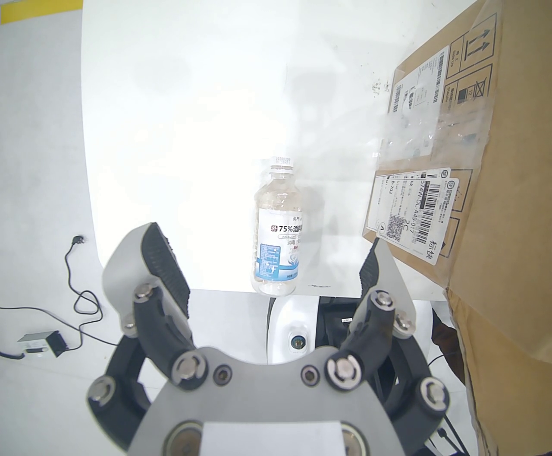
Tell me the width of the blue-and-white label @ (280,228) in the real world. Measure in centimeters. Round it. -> Approximately 5 cm
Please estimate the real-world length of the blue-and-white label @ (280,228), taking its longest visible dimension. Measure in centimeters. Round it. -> Approximately 9 cm
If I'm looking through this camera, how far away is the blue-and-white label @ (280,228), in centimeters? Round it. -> Approximately 25 cm
